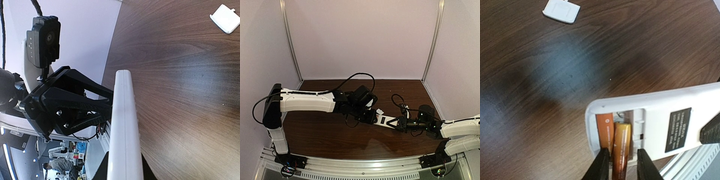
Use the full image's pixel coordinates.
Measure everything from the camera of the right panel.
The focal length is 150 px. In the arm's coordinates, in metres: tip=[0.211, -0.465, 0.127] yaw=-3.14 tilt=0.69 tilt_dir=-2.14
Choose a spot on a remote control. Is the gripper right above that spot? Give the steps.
Remote control: at (676, 108)
Where the gripper would land: (623, 154)
Offset right in the image ≈ 0.026 m
Offset up in the image ≈ 0.032 m
Image right, in the arm's axes = (cos(yaw), sin(yaw)) = (cos(-3.14), sin(-3.14)) = (-1.000, -0.002)
Image up, in the arm's axes = (-sin(yaw), cos(yaw)) = (0.002, -1.000)
Move = offset right * image right + offset up * image up = 0.026 * (-1.000, -0.002) + 0.032 * (0.002, -1.000) = (-0.026, -0.032) m
Goal = tip + move = (0.211, -0.465) + (-0.026, -0.032) = (0.185, -0.497) m
Length of the move = sqrt((-0.026)^2 + (-0.032)^2) = 0.041 m
Lined up (within 0.02 m)? 0.041 >= 0.02, so no
